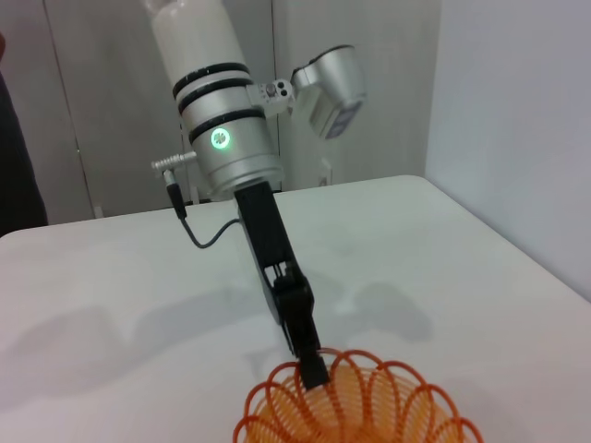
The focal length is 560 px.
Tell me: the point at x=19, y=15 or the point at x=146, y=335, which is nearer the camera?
The point at x=146, y=335.
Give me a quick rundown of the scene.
A robot arm with a black gripper reaches down to the looped rim of a basket at the bottom of the view. The basket sits on a white table, with grey panels behind and a pale wall on the right.
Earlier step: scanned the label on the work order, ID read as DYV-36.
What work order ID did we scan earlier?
DYV-36
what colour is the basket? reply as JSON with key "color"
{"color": "orange"}
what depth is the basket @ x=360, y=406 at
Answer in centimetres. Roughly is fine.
42 cm.
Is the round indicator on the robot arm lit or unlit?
Lit
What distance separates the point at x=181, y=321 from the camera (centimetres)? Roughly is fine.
56 cm.
